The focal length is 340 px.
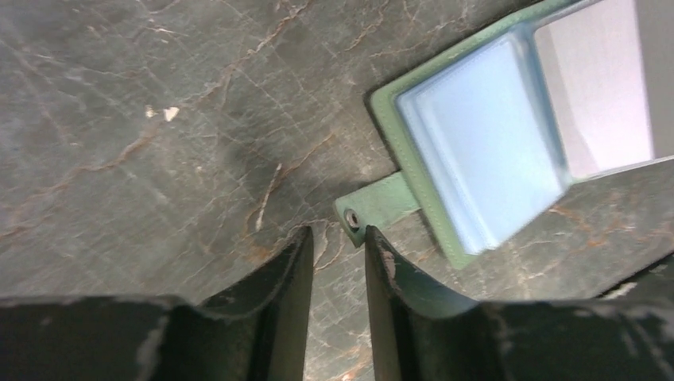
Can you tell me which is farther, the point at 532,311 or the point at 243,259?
the point at 243,259

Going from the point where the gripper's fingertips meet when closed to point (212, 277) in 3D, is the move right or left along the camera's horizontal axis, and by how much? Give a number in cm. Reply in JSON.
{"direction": "left", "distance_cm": 5.9}

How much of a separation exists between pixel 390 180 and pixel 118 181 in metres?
0.121

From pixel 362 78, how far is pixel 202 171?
0.082 m

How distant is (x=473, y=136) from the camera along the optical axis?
0.169m

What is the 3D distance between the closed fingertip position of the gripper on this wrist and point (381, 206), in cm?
3.5

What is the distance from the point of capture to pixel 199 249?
0.156 meters

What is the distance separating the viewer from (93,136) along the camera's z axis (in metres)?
0.135

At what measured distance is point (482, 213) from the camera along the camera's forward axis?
0.595ft

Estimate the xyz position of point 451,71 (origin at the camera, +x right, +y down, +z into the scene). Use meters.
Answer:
(0.051, -0.056, 0.160)

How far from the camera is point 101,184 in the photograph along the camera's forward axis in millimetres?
140

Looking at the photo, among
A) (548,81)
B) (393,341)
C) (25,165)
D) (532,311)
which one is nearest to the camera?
(532,311)

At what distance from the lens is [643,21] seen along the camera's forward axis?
0.143 meters

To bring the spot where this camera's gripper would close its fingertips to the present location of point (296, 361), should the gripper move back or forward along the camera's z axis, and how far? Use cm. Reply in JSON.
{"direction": "back", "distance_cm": 6.0}

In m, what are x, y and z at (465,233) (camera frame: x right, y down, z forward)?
(0.066, 0.023, 0.183)

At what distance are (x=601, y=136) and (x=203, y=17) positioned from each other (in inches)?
7.72

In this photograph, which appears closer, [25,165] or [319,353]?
[25,165]

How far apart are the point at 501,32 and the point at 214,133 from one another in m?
0.141

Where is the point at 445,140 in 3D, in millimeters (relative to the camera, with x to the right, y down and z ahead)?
(50, -25, 167)

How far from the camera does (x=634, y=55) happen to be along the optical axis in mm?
150

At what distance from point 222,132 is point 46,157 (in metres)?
0.067

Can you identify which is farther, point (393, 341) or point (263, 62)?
point (263, 62)

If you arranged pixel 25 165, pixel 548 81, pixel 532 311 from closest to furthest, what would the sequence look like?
1. pixel 532 311
2. pixel 25 165
3. pixel 548 81

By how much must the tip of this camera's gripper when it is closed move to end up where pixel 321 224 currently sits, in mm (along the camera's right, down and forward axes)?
(-8, -3, 19)

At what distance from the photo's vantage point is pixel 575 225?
210 millimetres

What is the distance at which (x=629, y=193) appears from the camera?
0.706 feet

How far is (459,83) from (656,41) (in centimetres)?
8.2
